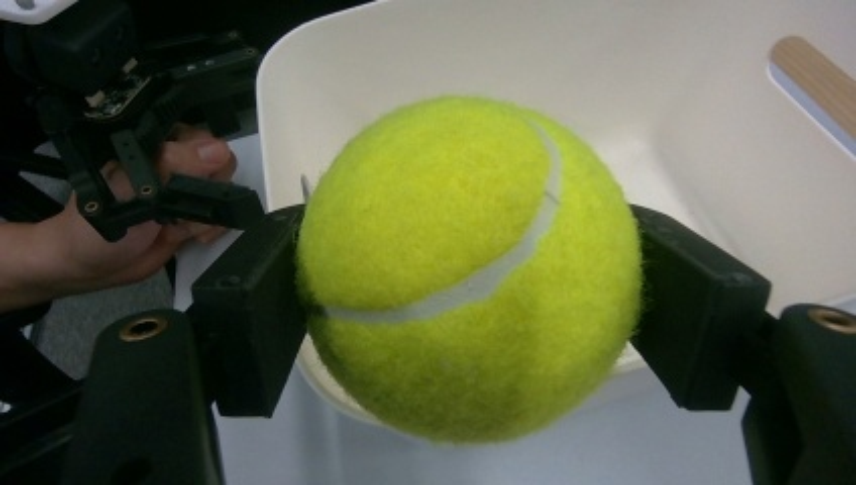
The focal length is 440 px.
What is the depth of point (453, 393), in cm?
7.2
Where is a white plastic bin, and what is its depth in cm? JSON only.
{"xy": [707, 112], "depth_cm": 27.7}
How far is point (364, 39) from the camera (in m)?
0.214
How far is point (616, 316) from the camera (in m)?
0.076
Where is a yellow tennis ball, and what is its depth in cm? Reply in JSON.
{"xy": [471, 265], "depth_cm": 6.8}
